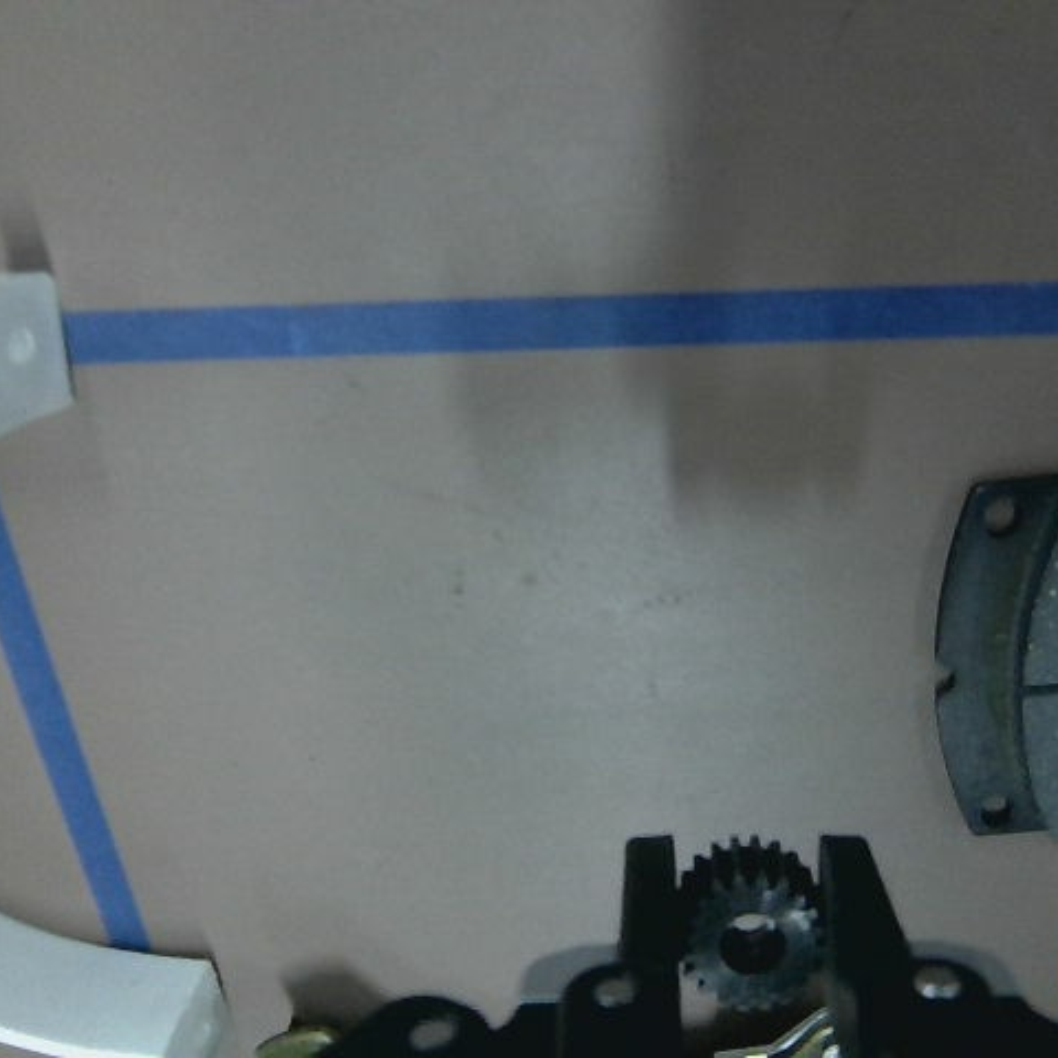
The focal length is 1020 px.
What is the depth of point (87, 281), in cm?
18.7
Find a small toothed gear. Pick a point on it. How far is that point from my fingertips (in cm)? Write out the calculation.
Where the fingertips would meet: at (746, 899), depth ≈ 16.0 cm
Small toothed gear: at (746, 893), depth ≈ 13.9 cm
Forward = object depth - fingertip depth = 13.9 - 16.0 = -2.1 cm
Right of the fingertips ≈ -0.2 cm
Down from the fingertips ≈ -0.8 cm
Total distance = √(forward² + right² + down²) = √((-2.1)² + (-0.2)² + (-0.8)²) = 2.3 cm
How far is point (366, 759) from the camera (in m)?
0.23
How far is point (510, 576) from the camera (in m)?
0.21
